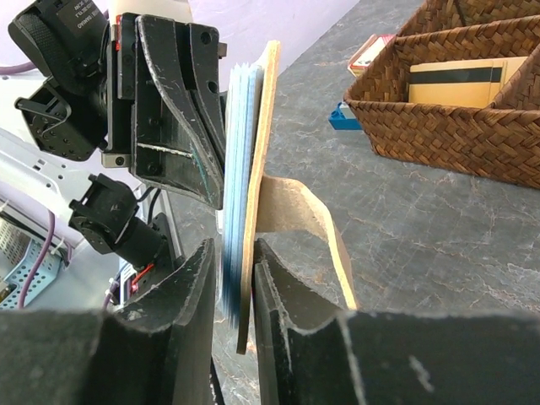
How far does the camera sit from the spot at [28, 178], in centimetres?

~42.2 centimetres

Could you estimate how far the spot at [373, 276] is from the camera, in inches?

~12.6 inches

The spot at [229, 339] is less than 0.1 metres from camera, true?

nope

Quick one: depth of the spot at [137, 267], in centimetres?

~53.9 centimetres

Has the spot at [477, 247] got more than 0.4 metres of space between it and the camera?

nope

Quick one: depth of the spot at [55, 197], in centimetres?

~43.6 centimetres

